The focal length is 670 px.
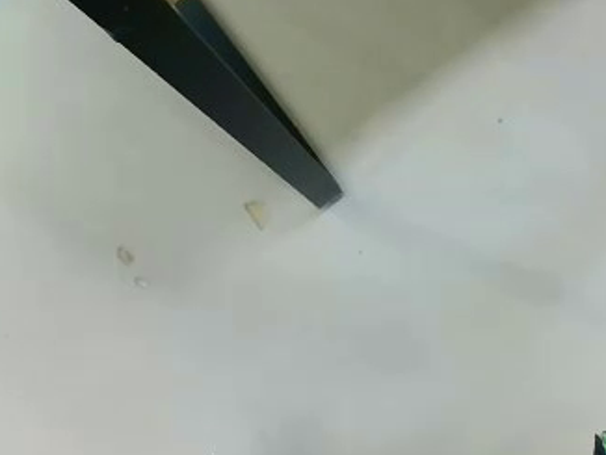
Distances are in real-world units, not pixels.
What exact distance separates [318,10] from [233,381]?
0.502 ft

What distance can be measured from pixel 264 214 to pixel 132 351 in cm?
7.8

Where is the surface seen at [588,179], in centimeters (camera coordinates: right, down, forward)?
(10.3, -1.8, 22.9)

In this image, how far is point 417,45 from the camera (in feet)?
0.840

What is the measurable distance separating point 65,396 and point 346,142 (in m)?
0.158

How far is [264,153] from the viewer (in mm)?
178

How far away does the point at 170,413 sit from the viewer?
256 mm

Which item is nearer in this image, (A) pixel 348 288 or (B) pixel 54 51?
(A) pixel 348 288

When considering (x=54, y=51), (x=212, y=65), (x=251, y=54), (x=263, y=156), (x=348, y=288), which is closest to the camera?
(x=212, y=65)

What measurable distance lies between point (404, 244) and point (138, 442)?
0.132m

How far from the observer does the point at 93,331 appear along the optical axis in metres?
0.272

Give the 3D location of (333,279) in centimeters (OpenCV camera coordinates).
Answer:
(1.1, 1.9, 24.8)

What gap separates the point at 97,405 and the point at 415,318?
0.136m

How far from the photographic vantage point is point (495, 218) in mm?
236

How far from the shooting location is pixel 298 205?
257 mm

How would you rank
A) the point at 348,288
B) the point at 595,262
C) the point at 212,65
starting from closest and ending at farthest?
the point at 212,65
the point at 595,262
the point at 348,288

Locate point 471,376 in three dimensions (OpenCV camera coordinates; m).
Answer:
(0.059, 0.052, 0.228)

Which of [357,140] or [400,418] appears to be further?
[357,140]

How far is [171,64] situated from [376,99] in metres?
0.141

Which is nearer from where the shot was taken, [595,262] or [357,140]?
[595,262]

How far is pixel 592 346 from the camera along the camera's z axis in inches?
8.60

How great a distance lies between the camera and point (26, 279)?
0.938 ft

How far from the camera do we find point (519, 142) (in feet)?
0.782
